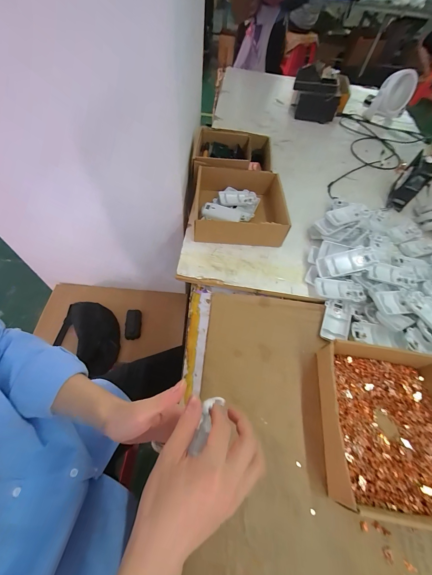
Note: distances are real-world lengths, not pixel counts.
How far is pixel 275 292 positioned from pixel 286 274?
2.07 inches

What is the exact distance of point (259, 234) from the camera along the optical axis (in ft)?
1.66

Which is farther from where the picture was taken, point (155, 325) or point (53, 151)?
point (155, 325)

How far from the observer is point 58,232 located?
2.388 ft

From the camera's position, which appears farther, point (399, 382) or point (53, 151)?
point (53, 151)

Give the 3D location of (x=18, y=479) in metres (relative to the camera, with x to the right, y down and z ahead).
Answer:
(-0.281, 0.273, 0.344)

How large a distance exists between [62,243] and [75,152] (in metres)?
0.30

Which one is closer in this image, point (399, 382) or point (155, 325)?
point (399, 382)

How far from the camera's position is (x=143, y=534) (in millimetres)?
209

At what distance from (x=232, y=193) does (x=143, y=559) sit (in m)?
0.62

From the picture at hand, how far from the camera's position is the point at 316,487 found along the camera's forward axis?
35.1 cm

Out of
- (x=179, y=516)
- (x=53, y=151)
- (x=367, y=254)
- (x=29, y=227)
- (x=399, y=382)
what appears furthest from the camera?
(x=29, y=227)

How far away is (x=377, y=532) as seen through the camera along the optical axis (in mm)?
330

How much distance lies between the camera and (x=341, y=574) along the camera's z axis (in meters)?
0.31

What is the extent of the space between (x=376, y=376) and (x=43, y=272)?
1007 mm

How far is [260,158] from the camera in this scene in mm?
676

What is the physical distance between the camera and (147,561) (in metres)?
0.20

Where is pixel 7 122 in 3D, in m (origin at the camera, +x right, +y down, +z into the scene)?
(-0.470, -0.374, 0.519)

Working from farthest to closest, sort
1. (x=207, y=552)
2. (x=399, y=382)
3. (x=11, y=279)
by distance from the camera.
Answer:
1. (x=11, y=279)
2. (x=399, y=382)
3. (x=207, y=552)

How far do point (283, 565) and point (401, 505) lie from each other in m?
0.17

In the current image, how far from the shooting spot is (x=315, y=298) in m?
0.50

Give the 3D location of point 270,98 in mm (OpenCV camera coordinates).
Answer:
(215, -753, 932)

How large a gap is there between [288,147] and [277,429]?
78.9 cm
